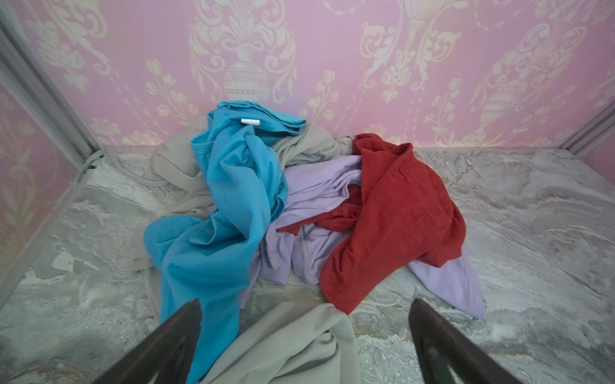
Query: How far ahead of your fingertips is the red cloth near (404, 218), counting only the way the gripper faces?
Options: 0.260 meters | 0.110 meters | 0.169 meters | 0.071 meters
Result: 0.169 meters
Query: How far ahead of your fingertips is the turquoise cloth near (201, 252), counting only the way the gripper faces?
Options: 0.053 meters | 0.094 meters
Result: 0.094 meters
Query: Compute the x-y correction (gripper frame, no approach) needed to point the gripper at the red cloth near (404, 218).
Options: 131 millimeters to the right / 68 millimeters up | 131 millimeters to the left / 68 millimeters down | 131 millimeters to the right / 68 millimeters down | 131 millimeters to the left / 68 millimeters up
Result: 131 millimeters to the right / 68 millimeters down
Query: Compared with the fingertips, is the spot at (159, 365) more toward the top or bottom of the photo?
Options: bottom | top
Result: bottom
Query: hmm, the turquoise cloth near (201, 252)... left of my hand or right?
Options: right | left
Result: left
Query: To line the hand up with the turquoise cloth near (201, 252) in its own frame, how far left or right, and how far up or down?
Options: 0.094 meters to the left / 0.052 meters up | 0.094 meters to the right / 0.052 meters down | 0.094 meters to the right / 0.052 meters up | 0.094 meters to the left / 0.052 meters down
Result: 0.094 meters to the left / 0.052 meters down
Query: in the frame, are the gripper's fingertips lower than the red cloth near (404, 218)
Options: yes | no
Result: yes
